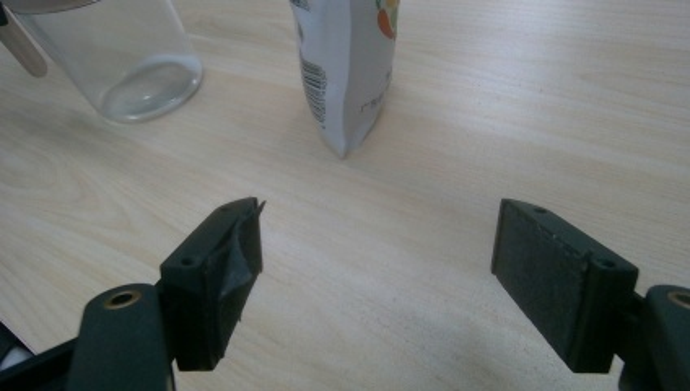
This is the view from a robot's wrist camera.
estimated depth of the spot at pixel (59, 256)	18.4 cm
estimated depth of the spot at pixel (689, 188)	15.2 cm
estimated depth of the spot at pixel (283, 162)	19.8 cm
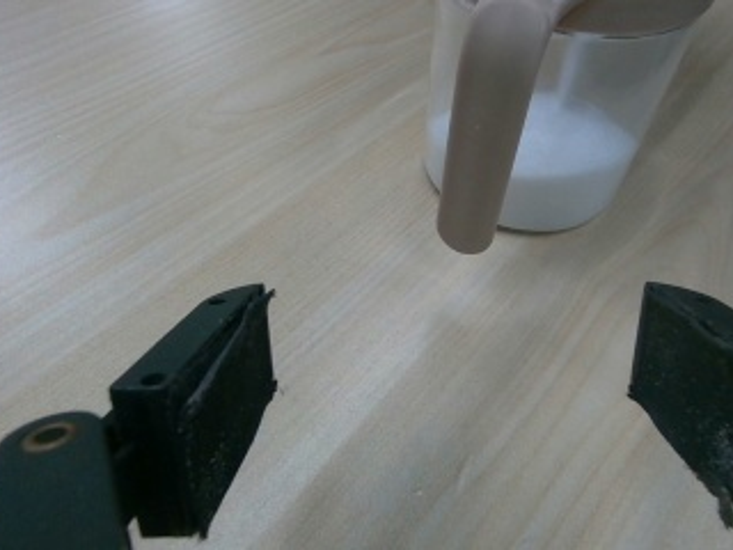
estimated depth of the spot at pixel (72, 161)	21.3 cm
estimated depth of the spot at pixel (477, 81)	11.0 cm
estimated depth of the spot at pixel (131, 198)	19.8 cm
